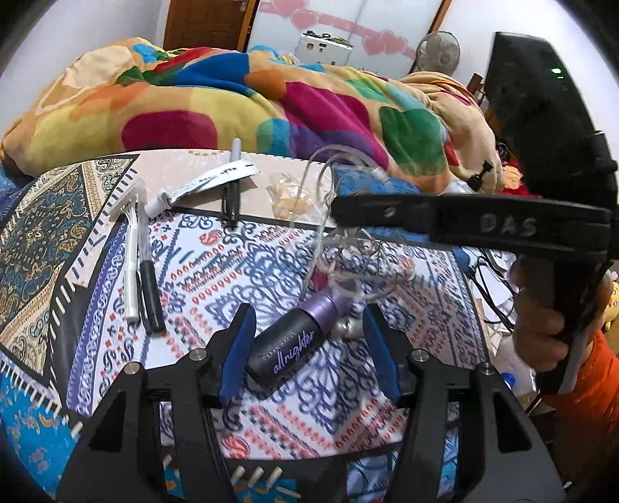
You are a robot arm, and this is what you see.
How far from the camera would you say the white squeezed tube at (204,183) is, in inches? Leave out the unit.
6.9
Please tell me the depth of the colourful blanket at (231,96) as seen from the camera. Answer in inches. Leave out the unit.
10.6
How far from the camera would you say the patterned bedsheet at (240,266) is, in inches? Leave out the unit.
6.2
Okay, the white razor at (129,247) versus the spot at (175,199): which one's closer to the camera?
white razor at (129,247)
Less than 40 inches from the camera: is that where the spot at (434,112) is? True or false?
true
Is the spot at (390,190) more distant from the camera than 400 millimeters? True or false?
false
